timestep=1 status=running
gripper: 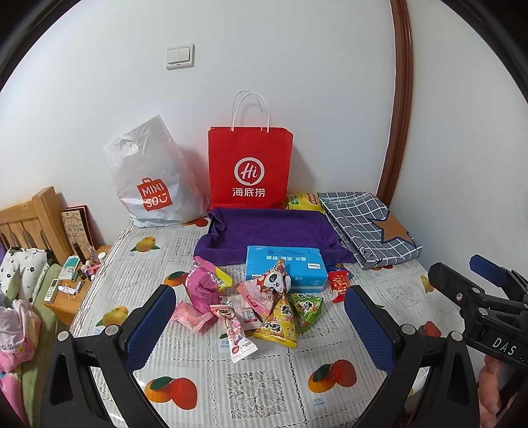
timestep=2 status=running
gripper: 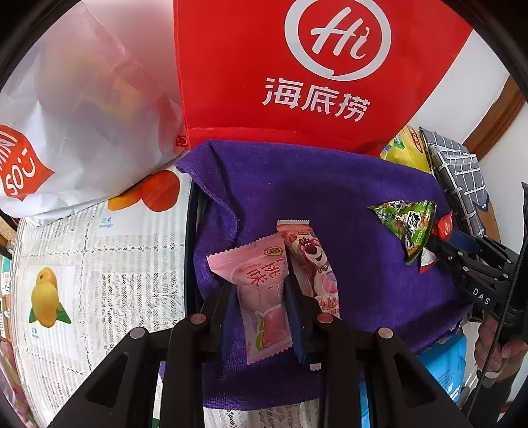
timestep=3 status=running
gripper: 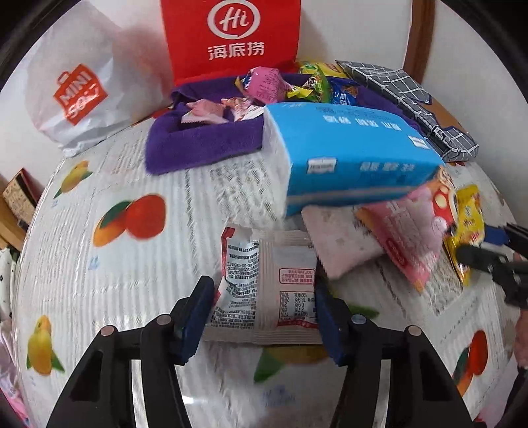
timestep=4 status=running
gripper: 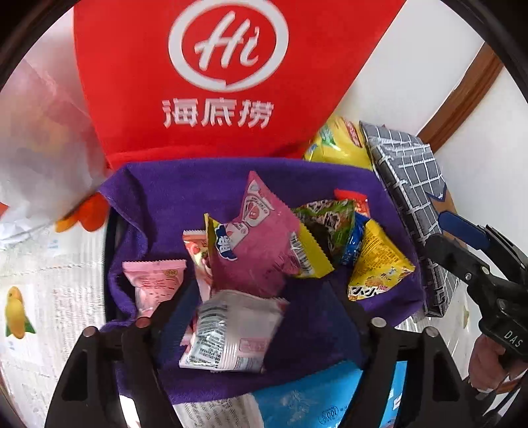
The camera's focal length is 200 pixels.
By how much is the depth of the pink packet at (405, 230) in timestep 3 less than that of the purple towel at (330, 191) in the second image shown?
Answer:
9.1 centimetres.
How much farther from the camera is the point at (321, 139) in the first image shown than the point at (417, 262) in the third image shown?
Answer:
52.0 centimetres.
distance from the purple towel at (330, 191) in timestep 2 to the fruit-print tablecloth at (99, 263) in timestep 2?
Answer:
About 23.7 centimetres.
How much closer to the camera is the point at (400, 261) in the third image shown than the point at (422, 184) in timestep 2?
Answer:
10.1 centimetres.
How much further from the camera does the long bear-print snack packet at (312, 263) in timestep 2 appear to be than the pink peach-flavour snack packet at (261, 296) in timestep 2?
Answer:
About 2.8 centimetres.
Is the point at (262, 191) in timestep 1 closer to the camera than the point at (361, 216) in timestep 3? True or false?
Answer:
False.
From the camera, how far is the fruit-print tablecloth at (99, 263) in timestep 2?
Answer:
About 13.8 centimetres.
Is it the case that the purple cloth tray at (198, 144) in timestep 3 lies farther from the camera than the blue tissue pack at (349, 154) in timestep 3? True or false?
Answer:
True.
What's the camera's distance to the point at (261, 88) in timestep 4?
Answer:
About 13.5 centimetres.
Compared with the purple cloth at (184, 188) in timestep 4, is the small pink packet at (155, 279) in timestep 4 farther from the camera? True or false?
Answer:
False.
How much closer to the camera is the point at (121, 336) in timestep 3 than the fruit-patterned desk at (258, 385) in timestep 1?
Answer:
16.5 centimetres.
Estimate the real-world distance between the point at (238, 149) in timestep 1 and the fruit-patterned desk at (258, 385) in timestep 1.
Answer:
About 52.7 centimetres.
